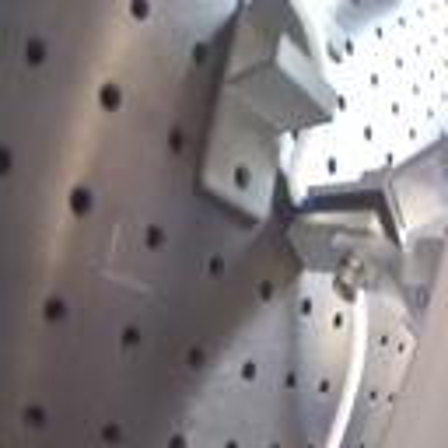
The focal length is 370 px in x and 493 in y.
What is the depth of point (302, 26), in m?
0.116
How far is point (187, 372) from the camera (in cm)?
12.1
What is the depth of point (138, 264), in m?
0.110
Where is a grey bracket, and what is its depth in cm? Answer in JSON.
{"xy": [271, 89], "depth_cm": 11.6}
